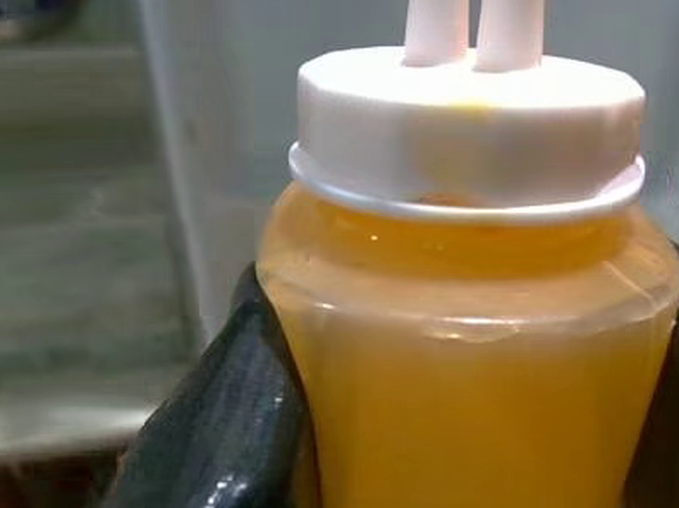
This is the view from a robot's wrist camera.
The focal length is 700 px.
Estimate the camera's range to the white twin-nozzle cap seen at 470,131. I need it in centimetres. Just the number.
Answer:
5.7
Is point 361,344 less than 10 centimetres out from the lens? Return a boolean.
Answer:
true
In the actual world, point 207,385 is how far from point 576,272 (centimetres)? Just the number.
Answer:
3.5
